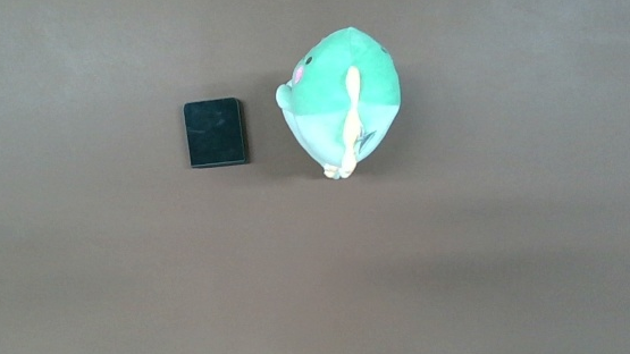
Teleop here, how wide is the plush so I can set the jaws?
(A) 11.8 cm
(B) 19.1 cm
A
